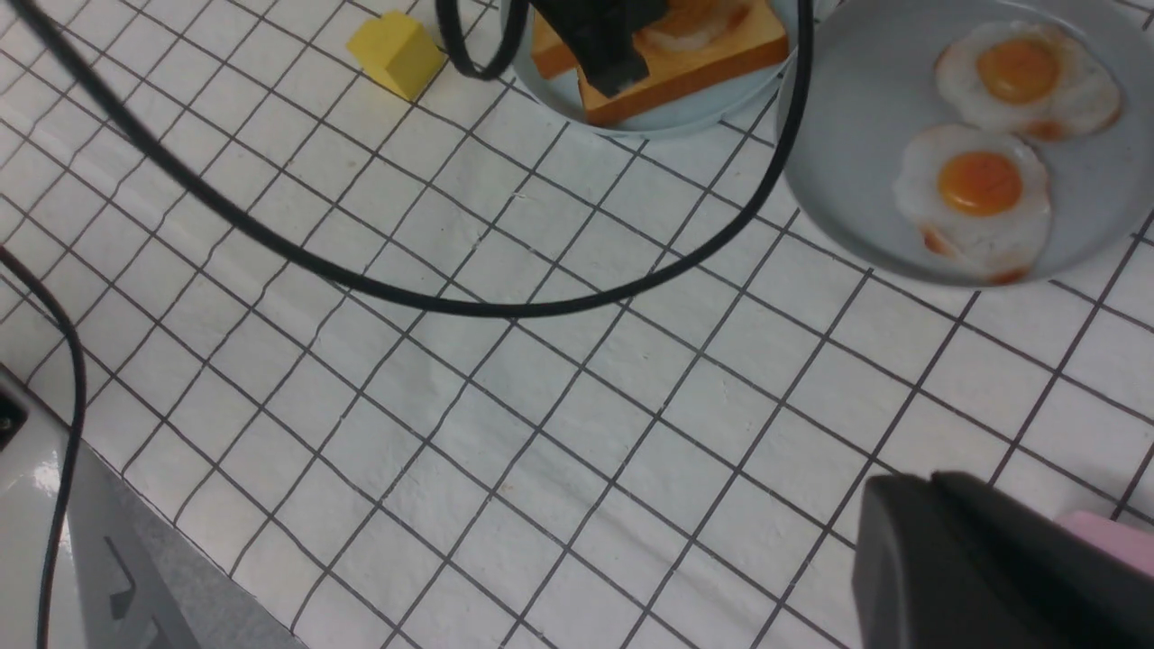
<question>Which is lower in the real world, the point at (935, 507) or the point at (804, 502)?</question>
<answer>point at (804, 502)</answer>
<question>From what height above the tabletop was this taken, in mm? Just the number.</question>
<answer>401</answer>
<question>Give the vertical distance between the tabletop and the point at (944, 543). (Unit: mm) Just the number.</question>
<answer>313</answer>
